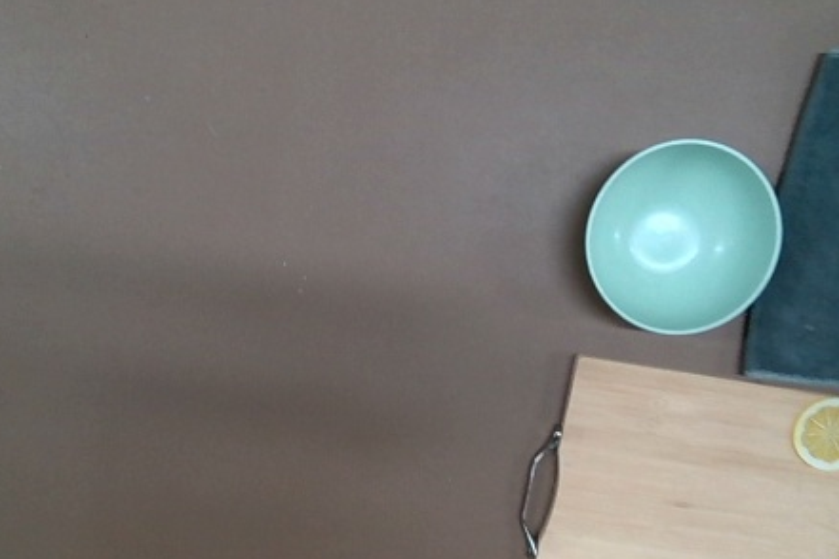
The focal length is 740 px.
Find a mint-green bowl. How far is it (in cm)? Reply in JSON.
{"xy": [685, 221], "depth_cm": 54.4}
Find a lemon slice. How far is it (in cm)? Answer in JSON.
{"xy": [834, 426], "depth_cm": 56.7}
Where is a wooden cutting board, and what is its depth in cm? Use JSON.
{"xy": [693, 539], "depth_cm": 59.9}
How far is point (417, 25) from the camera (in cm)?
53.9
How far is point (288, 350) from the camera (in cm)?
60.0
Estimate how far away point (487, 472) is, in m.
0.609
